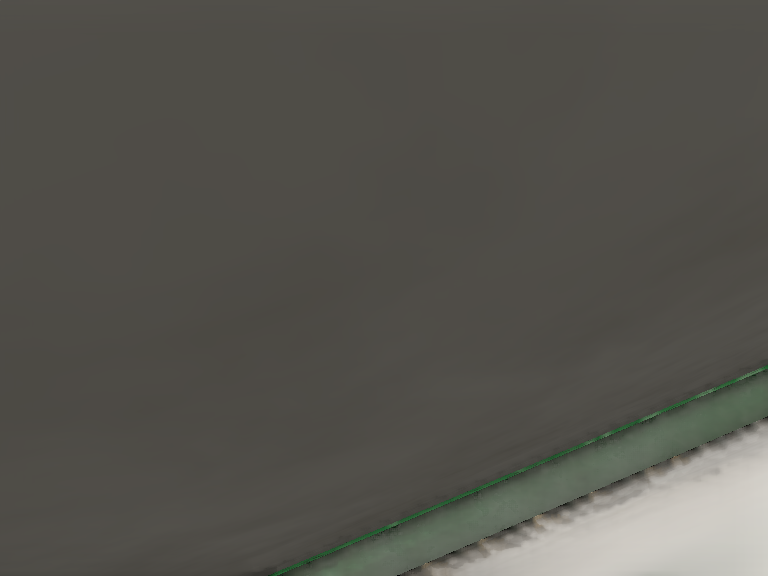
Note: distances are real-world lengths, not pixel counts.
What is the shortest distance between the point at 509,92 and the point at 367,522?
0.90 meters

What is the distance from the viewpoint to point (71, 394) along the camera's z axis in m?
0.16

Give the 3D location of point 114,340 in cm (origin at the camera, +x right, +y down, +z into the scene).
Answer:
(-7.8, 1.5, 14.3)

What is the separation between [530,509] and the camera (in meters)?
1.19

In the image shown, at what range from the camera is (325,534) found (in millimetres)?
795

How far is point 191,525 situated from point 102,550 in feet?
0.20

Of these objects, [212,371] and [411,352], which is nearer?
[212,371]

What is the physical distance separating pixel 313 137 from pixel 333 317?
0.09 meters

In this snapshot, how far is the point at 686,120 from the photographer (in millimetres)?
154

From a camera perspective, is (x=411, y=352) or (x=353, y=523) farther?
(x=353, y=523)

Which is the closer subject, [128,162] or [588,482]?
[128,162]

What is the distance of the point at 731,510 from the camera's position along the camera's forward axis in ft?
0.41

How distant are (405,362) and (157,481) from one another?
5.89 inches

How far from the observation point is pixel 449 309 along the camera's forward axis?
212mm

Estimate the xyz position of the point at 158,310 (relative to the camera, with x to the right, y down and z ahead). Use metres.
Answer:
(-0.064, 0.006, 0.139)

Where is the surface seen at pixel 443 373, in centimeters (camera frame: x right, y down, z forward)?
(3.5, 5.0, 28.7)

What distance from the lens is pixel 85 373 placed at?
152 mm

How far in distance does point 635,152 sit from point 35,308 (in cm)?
17.8

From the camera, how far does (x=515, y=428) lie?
1.871 ft

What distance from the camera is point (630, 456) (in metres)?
1.22

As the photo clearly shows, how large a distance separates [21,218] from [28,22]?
0.04 metres

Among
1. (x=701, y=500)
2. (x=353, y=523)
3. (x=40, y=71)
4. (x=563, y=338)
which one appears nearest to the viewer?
(x=40, y=71)

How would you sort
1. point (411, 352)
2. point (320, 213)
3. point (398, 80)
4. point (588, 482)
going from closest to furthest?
point (398, 80) → point (320, 213) → point (411, 352) → point (588, 482)
